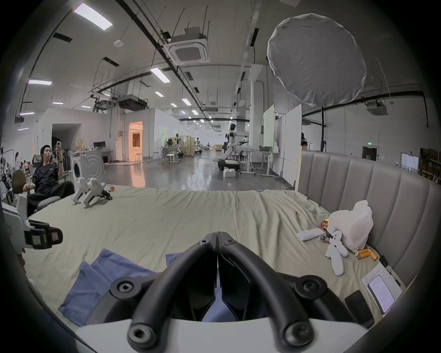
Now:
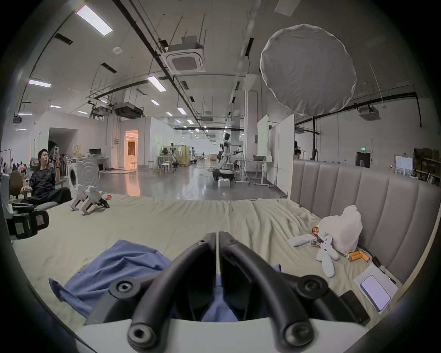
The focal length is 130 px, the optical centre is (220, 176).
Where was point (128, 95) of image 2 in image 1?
[132, 87]
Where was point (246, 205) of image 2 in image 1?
[253, 196]
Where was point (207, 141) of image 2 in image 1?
[212, 132]
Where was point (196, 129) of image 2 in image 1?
[201, 120]
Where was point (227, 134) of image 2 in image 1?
[233, 125]
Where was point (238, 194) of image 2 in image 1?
[244, 185]
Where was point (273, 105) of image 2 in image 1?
[280, 96]
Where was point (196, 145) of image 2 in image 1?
[201, 136]
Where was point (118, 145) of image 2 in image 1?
[123, 137]
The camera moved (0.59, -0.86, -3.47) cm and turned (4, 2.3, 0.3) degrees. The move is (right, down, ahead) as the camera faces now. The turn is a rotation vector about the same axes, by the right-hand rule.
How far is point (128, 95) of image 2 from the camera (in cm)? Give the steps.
Same point in image 1: (132, 87)
Lens distortion: too large to triangulate
Depth ~ 476.8 cm
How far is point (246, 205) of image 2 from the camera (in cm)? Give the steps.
Same point in image 1: (253, 196)
Lens distortion: small
Without the rotation = (253, 196) rotated by (-4, -2.3, -0.3) degrees = (248, 205)
Disparity in x = 248 - 246 = 2 px, too small to triangulate
Depth ~ 91.5 cm
